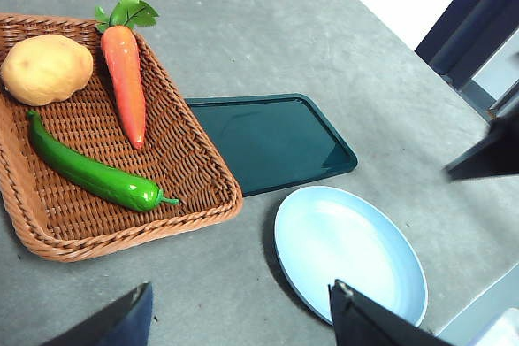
Q: What is the distance between the camera and the carrot at (x=118, y=46)?
A: Roughly 0.435m.
Q: For alignment with the carrot at (x=118, y=46), is a rightward move of the end effector required? Yes or no?
A: no
Q: How far does the arm still need to advance before the fingertips are even with the glossy dark-green pepper at (x=134, y=192)?
A: 0.232m in the pointing direction.
Q: Is the glossy dark-green pepper at (x=134, y=192) left or right of the gripper, and by how much?
A: 0.097m left or so.
Q: How far does the TCP still need to travel forward to reach the level of the brown wicker basket at (x=64, y=223)?
A: 0.213m in the pointing direction.
Q: What lateral offset do the fingertips have to make up to be aligned with the brown wicker basket at (x=64, y=223)?
A: Estimate: 0.156m left.
Q: how far up or down should you move the gripper, in its own frame, to line up on the carrot at (x=118, y=46)?
A: That's 0.088m up, gripper frame.
